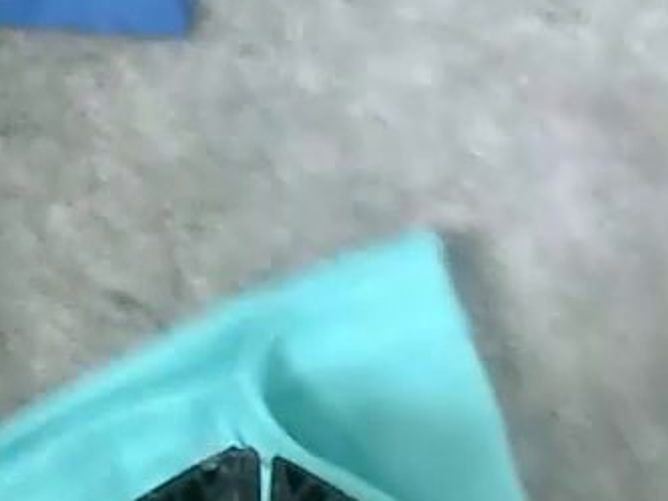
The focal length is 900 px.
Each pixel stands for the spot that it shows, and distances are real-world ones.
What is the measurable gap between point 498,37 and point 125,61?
0.225 feet

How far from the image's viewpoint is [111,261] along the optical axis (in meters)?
0.173

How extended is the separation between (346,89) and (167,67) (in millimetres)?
33

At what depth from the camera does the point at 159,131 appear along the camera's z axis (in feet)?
0.554

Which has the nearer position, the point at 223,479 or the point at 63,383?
the point at 223,479

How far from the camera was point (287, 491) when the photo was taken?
123 mm

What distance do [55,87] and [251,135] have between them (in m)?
0.036

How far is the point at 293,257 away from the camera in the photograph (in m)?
0.176

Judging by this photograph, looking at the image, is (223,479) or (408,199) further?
(408,199)

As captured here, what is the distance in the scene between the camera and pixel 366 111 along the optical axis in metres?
0.173

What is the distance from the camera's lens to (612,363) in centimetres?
18.9

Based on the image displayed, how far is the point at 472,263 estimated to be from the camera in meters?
0.181

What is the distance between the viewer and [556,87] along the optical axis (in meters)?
0.176

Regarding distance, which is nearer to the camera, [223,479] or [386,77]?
[223,479]

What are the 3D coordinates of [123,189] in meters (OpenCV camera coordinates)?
(-0.039, -0.011, 0.170)

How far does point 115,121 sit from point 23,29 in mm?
22

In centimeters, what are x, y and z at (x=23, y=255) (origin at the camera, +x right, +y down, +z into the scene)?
(-5.9, 0.1, 17.1)

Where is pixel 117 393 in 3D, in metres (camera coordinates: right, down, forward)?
(-0.040, 0.027, 0.166)

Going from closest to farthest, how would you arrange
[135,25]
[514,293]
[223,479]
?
[223,479], [135,25], [514,293]

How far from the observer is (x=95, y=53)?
0.541 ft

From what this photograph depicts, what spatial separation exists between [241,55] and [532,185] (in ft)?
0.201

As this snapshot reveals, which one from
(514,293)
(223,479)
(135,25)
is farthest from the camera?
(514,293)

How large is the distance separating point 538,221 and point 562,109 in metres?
0.022
